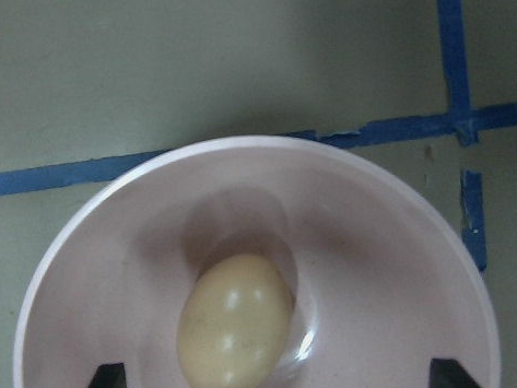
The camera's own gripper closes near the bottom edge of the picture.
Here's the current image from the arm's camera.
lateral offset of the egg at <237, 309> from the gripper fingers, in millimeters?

left: 11 millimeters

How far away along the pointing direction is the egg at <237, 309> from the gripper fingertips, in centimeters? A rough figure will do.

3 centimeters

